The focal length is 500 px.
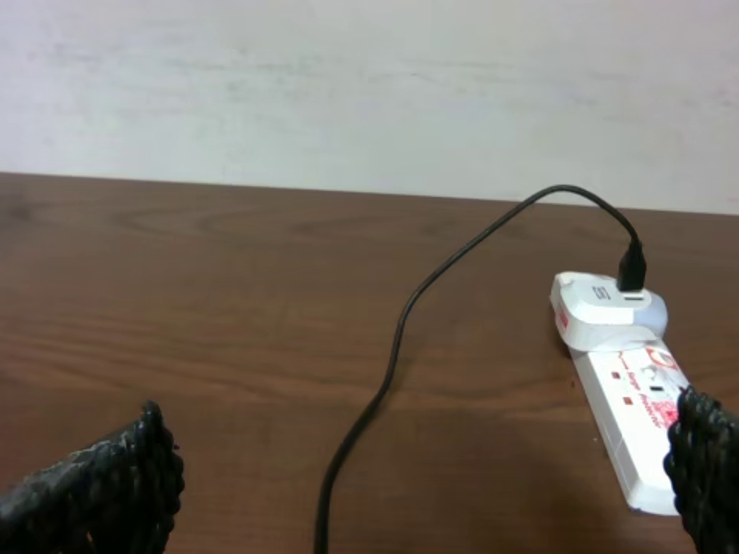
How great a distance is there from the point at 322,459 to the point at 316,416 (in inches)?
1.29

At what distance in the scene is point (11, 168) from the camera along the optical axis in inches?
25.62

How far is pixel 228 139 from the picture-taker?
59.7cm

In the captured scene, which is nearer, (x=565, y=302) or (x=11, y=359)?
(x=565, y=302)

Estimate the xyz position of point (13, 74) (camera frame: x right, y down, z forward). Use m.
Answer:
(-0.397, -0.227, 0.590)

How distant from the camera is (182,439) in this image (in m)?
0.30

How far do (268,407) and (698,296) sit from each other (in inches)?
14.92

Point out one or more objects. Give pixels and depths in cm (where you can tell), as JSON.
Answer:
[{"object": "pale wall", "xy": [385, 77], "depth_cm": 54.2}, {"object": "cable", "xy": [390, 373]}, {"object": "socket strip", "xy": [625, 402], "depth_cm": 28.6}]

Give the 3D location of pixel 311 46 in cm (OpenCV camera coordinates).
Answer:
(-6.0, -24.4, 53.4)

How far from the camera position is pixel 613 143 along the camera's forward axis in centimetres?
55.1

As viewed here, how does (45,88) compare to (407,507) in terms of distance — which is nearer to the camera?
(407,507)

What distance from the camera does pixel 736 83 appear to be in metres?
0.50

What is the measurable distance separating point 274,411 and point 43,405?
0.476ft

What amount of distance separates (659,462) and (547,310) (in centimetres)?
17.4

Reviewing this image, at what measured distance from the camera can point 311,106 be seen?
1.860ft

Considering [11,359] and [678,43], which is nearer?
[11,359]

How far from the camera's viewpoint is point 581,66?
514 mm

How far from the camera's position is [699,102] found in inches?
20.32
